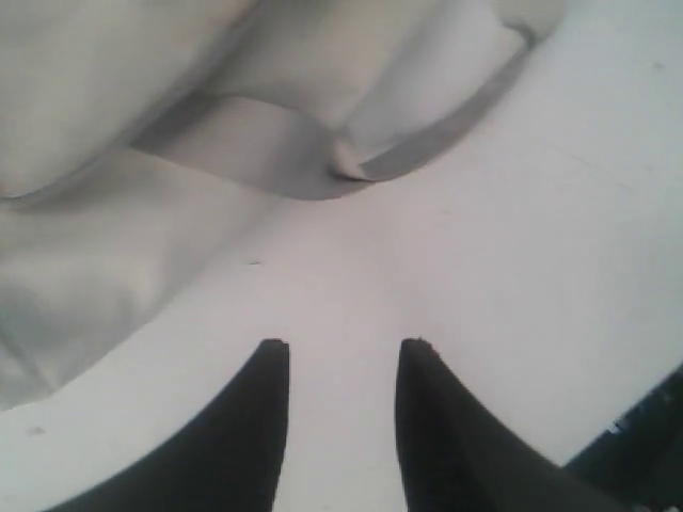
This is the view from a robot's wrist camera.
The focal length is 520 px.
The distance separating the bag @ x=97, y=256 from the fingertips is 13 cm.
